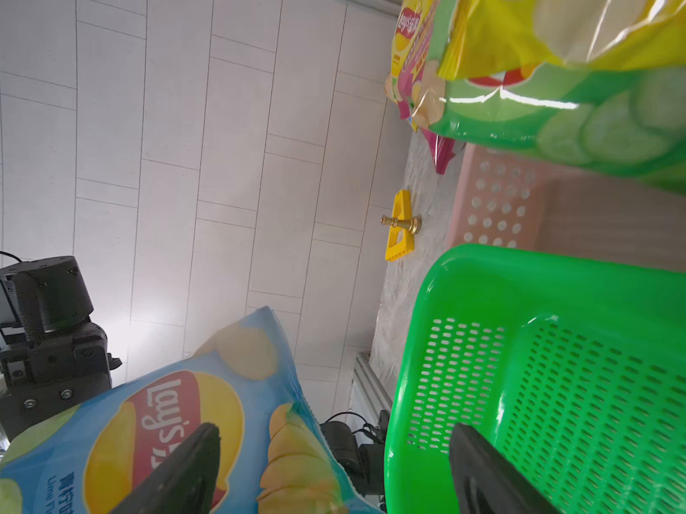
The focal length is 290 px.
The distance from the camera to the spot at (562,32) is 13.1 centimetres.
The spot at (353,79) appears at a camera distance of 66.4 centimetres.
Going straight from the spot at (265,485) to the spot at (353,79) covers 71.3 centimetres.
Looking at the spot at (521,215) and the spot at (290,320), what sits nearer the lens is the spot at (521,215).
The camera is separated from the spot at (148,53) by 59.5 centimetres.
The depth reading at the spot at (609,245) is 22.3 centimetres.
